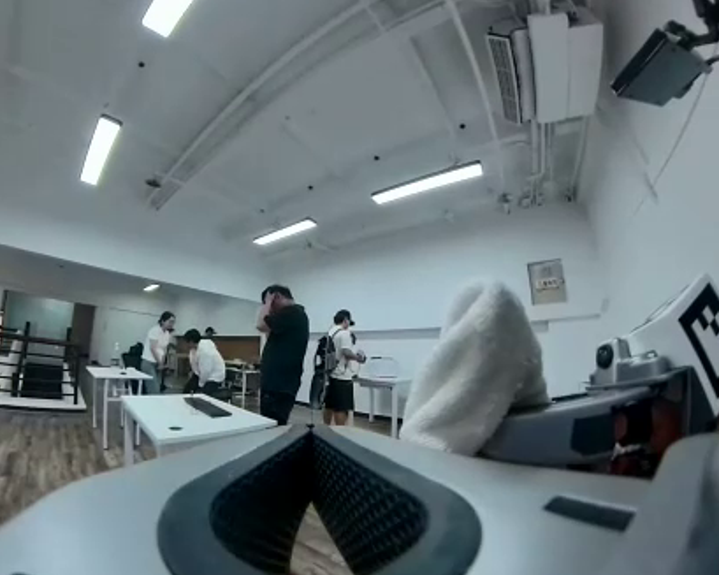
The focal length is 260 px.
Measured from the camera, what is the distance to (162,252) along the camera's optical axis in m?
3.63

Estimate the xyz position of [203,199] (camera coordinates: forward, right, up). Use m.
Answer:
(3.674, -2.438, 1.452)

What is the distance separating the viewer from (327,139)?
9.366 ft

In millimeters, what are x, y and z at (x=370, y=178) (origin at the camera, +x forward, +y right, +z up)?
(3506, 171, 1469)

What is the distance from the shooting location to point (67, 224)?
232.4cm

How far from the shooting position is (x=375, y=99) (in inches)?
93.70

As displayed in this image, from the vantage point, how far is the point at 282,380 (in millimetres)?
1764

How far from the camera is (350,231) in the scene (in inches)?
178.47

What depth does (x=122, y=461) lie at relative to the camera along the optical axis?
146.4cm

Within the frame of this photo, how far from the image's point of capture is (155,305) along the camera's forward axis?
498.5 centimetres

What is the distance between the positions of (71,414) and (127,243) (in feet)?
8.69

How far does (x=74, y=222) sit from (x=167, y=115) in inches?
85.60

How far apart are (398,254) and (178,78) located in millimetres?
3749

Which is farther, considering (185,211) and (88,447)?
(185,211)

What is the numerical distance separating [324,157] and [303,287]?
2758 mm

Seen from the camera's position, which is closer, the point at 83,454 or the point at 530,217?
the point at 83,454

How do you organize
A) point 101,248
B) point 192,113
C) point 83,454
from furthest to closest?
point 101,248, point 192,113, point 83,454
